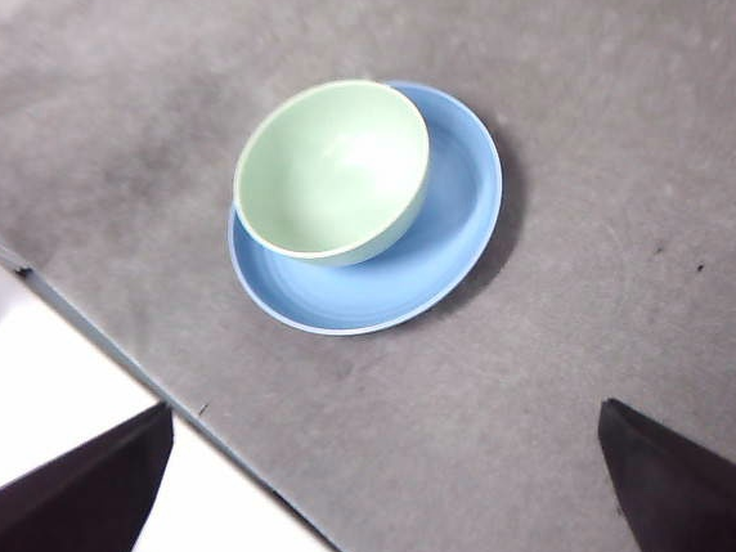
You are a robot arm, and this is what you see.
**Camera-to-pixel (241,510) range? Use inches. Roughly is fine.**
14 inches or so.

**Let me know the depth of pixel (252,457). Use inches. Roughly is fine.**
About 15 inches.

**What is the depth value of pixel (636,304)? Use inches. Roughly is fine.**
I'd say 13 inches.

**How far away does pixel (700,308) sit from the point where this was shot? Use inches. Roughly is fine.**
Maybe 13 inches.

